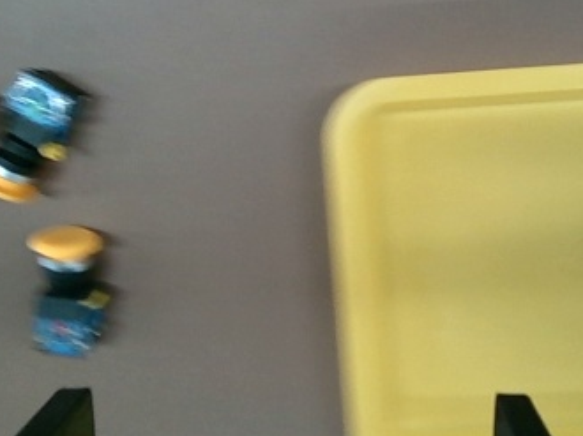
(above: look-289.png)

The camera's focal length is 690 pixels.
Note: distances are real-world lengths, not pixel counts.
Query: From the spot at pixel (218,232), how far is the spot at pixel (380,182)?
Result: approximately 11.0 centimetres
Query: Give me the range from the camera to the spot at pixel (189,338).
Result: approximately 47.4 centimetres
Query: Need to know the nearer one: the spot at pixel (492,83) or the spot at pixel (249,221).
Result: the spot at pixel (492,83)
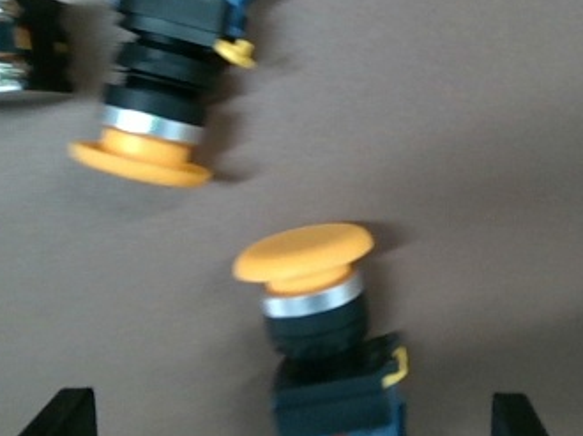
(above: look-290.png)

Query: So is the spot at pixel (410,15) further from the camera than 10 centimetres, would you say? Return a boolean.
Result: true
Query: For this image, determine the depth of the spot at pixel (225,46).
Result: approximately 18.1 centimetres
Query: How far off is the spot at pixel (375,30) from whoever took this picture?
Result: approximately 20.2 centimetres
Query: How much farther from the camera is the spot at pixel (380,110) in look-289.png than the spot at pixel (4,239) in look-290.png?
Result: 16.9 centimetres
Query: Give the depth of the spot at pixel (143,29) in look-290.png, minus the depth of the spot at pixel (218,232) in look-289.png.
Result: -26.7 centimetres
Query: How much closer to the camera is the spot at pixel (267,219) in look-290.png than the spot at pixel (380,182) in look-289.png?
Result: 20.5 centimetres
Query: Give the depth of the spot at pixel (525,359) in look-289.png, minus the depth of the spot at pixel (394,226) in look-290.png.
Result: 23.2 centimetres
